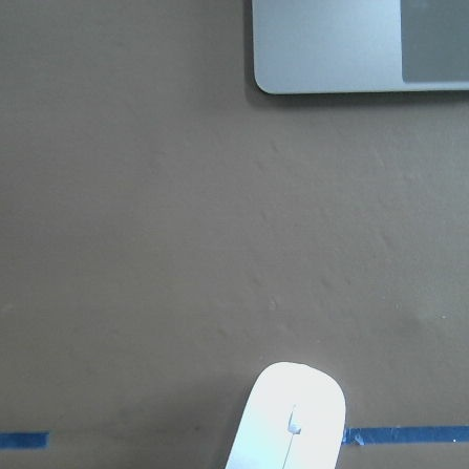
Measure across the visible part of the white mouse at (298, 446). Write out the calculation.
Actual size ≈ 5.4 cm
Opposite edges: (238, 427), (336, 458)
Apparent size = √((336 − 238)² + (458 − 427)²) = 103 px
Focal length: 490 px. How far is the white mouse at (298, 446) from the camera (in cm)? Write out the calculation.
Distance = focal length × actual size ÷ apparent size = 490 × 5.4 ÷ 103 = 25.7 cm
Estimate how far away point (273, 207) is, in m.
0.28
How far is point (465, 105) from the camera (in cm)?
28.2
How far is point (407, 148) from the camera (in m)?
0.28
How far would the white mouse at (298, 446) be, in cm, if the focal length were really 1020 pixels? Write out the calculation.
Distance = focal length × actual size ÷ apparent size = 1020 × 5.4 ÷ 103 = 53.5 cm
